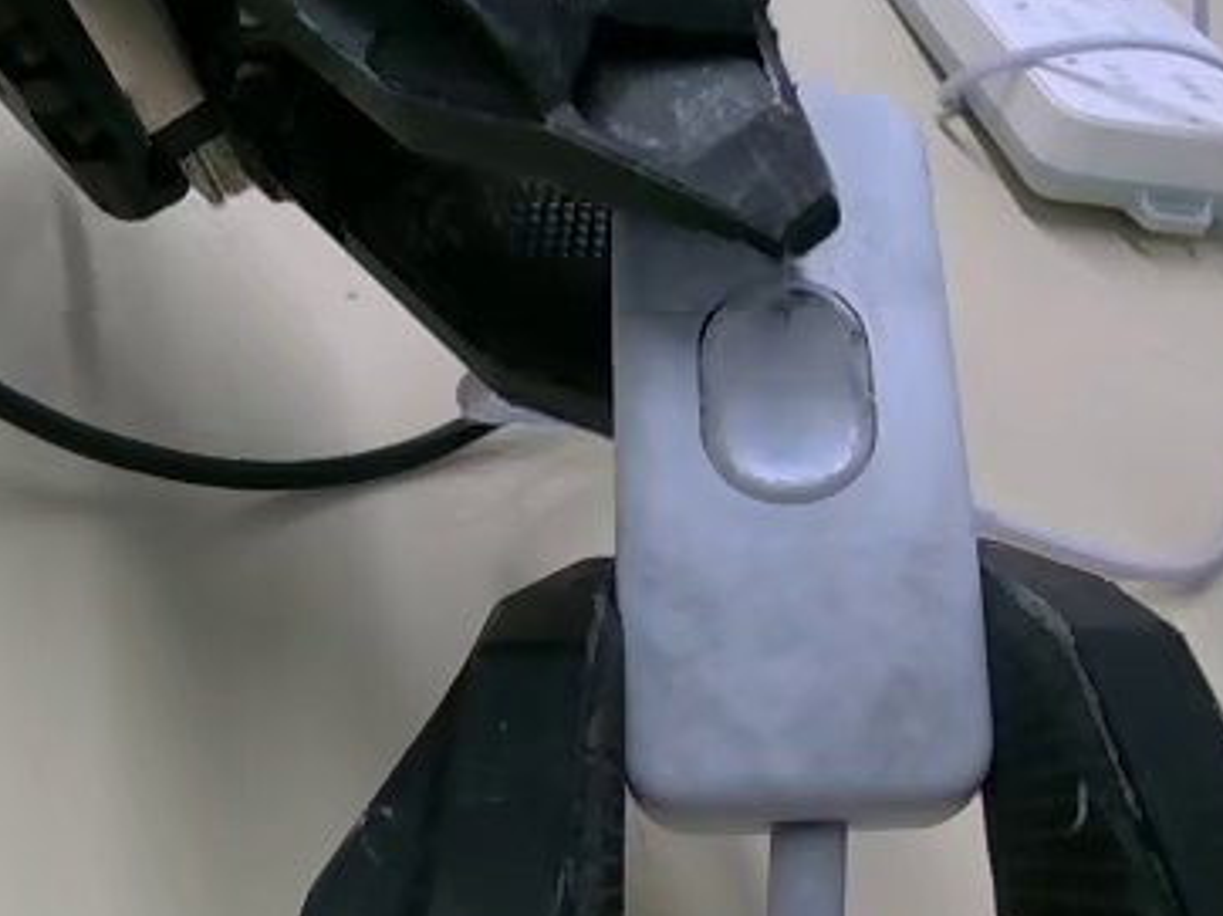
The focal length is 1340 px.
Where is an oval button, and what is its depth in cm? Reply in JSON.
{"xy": [782, 383], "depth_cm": 9.1}
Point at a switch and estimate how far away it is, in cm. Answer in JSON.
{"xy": [799, 528], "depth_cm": 8.8}
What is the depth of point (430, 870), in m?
0.066
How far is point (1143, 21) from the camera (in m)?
0.422
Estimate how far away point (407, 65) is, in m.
0.089
